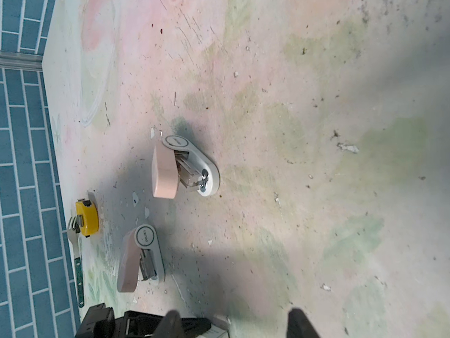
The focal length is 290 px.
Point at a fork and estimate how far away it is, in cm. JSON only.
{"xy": [80, 277], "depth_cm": 64.4}
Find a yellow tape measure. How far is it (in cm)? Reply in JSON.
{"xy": [86, 217], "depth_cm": 50.4}
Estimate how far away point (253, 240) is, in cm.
21.3
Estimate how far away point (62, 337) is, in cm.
72.6
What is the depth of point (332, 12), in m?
0.152
